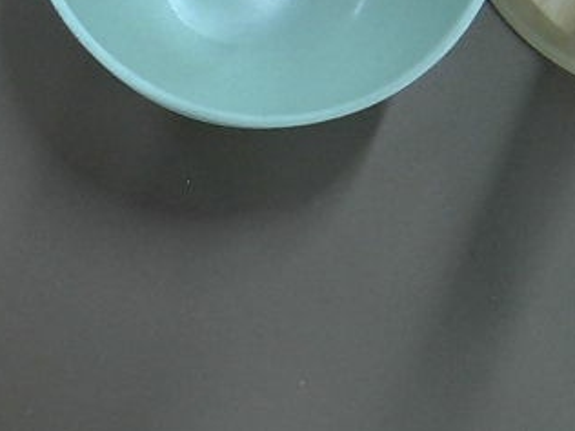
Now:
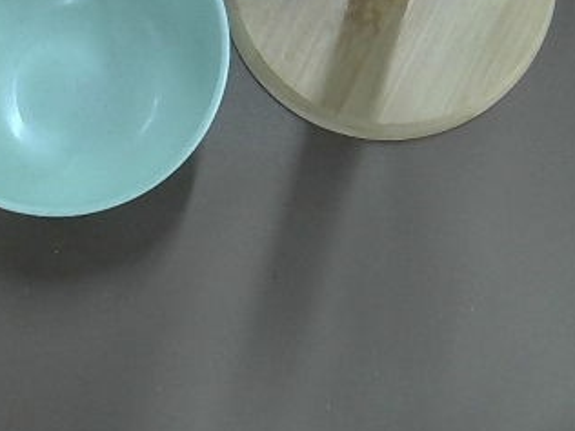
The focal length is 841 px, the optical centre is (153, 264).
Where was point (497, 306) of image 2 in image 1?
out of view
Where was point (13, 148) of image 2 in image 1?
[161, 25]
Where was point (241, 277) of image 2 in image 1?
[430, 250]
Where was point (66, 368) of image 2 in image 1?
[182, 339]
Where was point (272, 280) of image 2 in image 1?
[470, 260]
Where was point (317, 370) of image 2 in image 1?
[514, 386]
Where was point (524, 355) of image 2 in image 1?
out of view
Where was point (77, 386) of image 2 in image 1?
[194, 366]
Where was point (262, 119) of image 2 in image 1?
[485, 44]
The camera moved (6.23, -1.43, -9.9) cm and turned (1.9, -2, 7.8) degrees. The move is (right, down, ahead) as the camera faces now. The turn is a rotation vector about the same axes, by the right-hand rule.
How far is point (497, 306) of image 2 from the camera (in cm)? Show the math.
In image 1: out of view, so can't triangulate
Estimated depth ≈ 37.4 cm
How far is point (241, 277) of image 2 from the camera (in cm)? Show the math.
In image 1: (430, 250)
Lens distortion: small
Without the rotation = (430, 250) rotated by (-1.9, 2, -7.8) degrees = (460, 238)
Disparity in x = 460 - 241 = 219 px
Pixels from centre = 460 - 153 = 307 px
Depth = (focal length × move right - pixels from centre × move ahead) / disparity = (841 × 6.23 - 307 × (-9.9)) / 219 = (5239.43 - (-3039.3)) / 219 = 8278.73 / 219 = 37.8 cm
